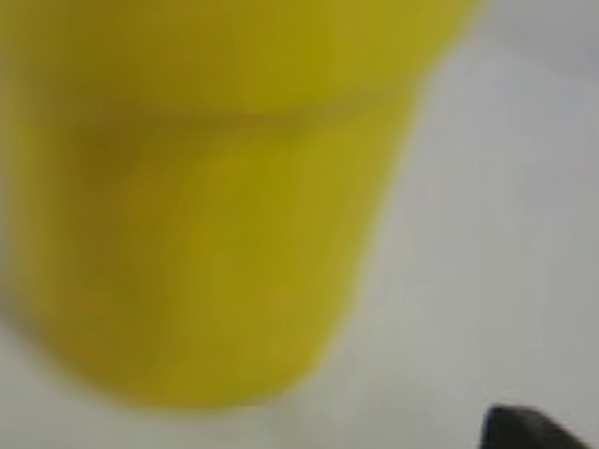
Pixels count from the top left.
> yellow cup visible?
Yes.
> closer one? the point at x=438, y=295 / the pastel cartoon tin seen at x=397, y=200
Not in frame.
